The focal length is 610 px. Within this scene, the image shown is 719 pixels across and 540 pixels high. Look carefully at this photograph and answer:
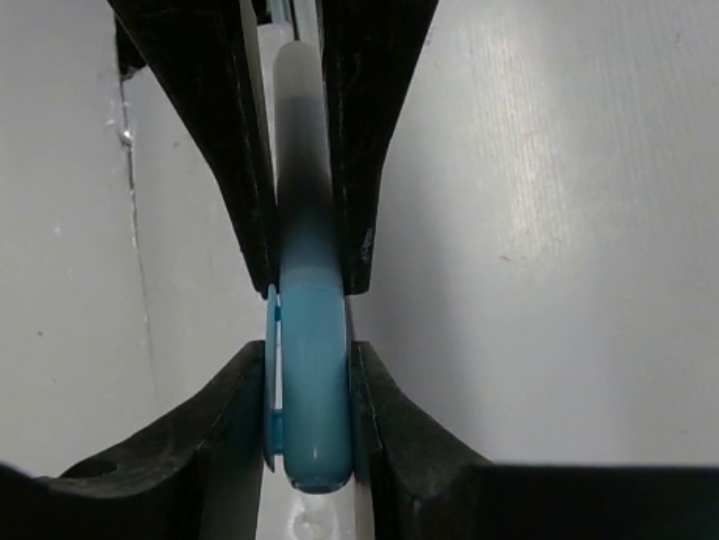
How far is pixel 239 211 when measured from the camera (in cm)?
12.4

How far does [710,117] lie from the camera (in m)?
0.391

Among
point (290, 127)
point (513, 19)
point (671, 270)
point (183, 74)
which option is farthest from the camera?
point (513, 19)

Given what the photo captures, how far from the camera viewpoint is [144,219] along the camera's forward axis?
1.537ft

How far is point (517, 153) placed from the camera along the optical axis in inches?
16.29

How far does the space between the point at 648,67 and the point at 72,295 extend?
1.475 ft

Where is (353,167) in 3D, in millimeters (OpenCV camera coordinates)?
(-1, -20, 119)

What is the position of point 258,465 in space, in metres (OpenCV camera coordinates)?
(-0.012, 0.023, 0.073)

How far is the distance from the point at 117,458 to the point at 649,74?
0.417m

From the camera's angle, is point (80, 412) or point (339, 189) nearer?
point (339, 189)

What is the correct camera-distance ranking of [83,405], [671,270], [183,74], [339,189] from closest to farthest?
[183,74]
[339,189]
[671,270]
[83,405]

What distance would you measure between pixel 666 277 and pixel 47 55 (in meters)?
0.503

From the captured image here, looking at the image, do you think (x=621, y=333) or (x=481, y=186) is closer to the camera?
(x=621, y=333)

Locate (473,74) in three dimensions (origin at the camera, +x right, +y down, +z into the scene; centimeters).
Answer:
(7.8, -13.4, 42.4)

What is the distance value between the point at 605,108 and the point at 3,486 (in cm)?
42.8

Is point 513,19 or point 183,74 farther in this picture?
point 513,19

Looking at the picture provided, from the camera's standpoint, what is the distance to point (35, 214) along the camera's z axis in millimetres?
493

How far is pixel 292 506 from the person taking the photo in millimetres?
42

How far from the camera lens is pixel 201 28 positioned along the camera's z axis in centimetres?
9.4

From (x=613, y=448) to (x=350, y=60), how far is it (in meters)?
0.359

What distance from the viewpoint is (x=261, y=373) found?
0.408ft

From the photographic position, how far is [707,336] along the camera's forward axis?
1.252ft

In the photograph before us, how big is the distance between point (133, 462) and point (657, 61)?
423mm
